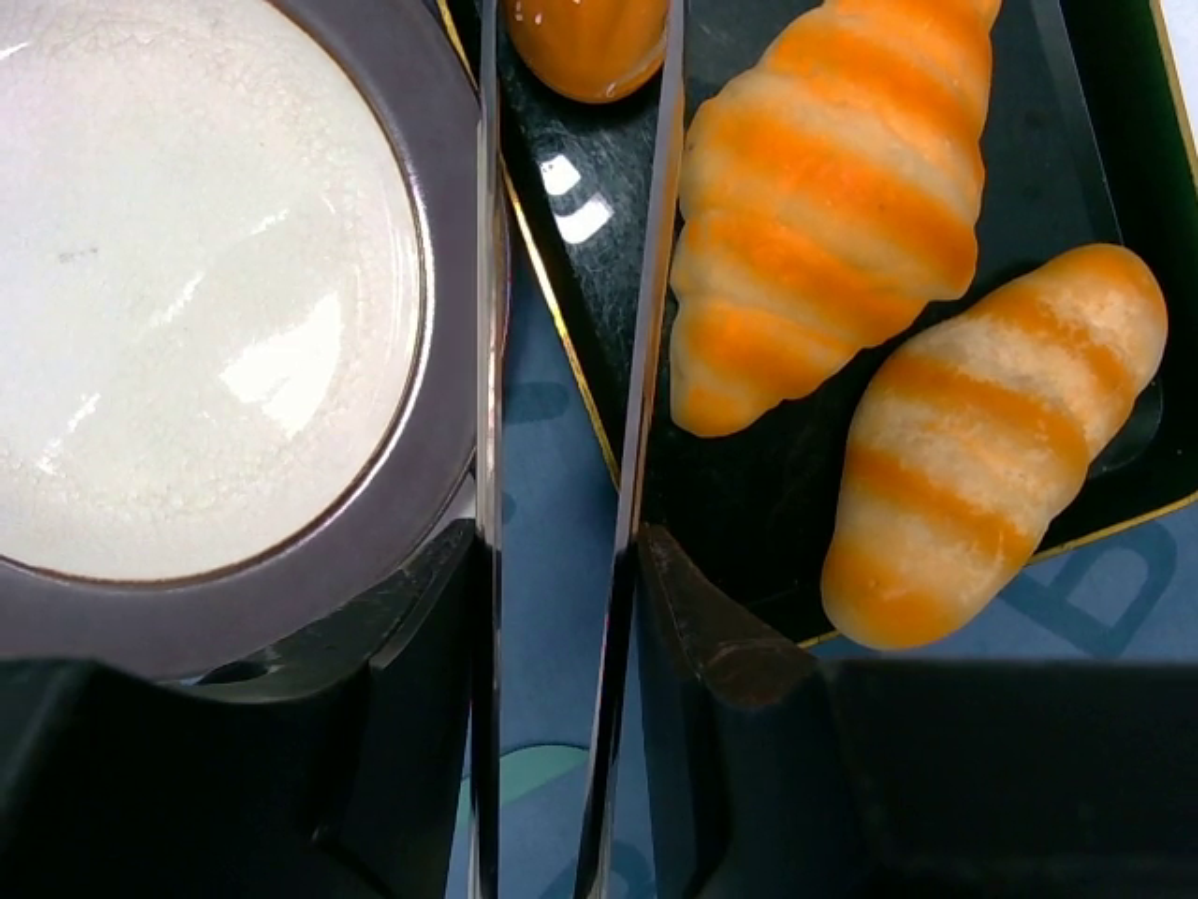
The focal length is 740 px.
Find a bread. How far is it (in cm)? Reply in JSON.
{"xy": [983, 422], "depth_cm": 18.6}
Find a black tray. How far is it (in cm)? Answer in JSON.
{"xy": [1082, 148], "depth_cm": 21.9}
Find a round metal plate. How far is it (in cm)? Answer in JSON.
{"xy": [173, 628], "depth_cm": 20.8}
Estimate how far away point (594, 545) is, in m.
0.224
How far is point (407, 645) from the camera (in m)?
0.087
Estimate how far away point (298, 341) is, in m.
0.211
